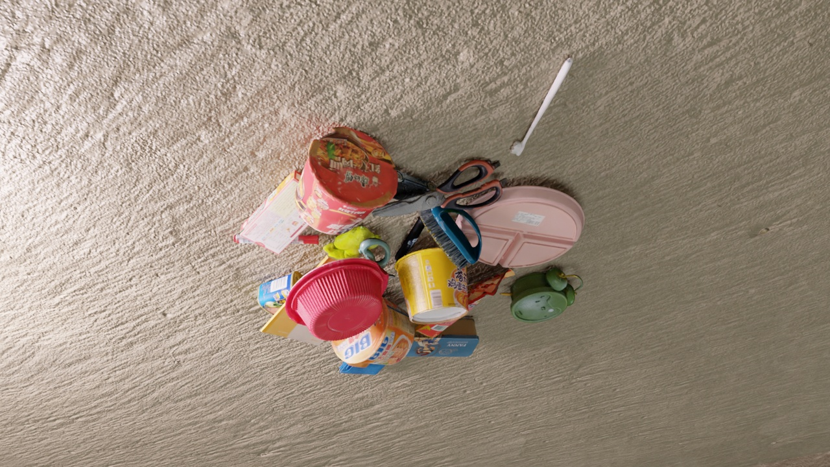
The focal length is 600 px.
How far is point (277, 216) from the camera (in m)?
0.959
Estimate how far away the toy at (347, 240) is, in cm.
106.1
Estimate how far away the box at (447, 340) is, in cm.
131.7
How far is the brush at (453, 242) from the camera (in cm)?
100.8
